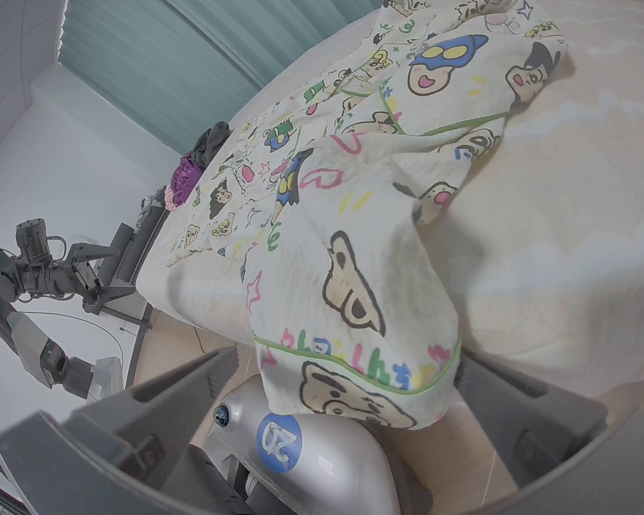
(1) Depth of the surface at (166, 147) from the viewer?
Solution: 2163 mm from the camera.
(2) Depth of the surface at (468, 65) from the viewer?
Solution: 77 mm from the camera.
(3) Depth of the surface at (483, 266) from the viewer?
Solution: 72 mm from the camera.
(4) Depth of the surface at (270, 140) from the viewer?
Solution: 252 mm from the camera.
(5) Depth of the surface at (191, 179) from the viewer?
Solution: 707 mm from the camera.
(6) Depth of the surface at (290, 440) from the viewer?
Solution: 261 mm from the camera.
